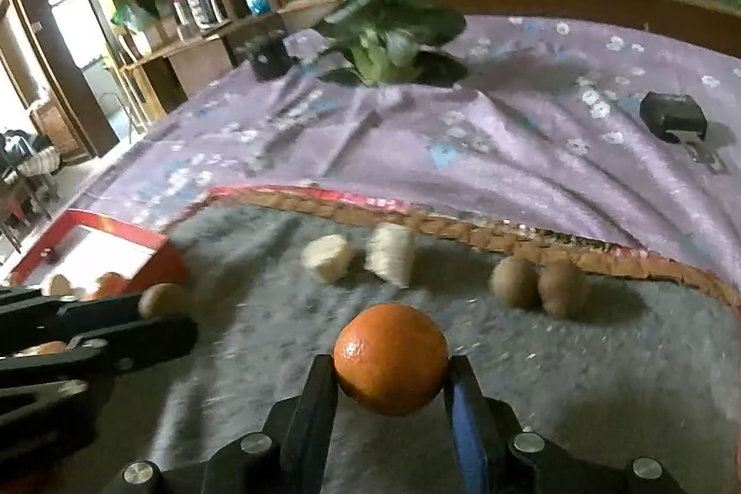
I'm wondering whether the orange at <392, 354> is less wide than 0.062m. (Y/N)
Y
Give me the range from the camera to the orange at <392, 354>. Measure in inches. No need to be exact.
Approximately 4in
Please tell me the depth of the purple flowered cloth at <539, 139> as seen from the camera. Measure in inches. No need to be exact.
Approximately 10in
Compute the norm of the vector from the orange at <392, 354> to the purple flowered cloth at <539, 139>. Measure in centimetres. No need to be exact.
Approximately 22cm
